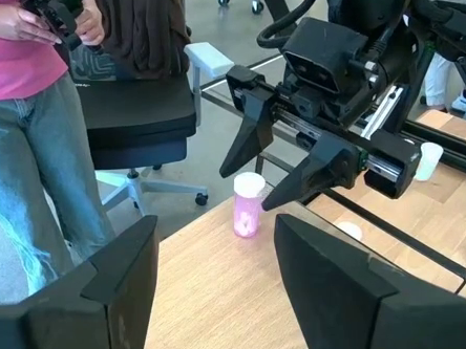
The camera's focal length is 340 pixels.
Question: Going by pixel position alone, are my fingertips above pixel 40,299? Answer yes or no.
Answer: yes

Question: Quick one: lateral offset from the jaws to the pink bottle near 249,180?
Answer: right 0.040 m

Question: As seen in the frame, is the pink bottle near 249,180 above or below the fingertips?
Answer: above

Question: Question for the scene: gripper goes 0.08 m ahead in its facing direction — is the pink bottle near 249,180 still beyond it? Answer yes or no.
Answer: yes

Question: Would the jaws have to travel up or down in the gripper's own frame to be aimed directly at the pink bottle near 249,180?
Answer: down

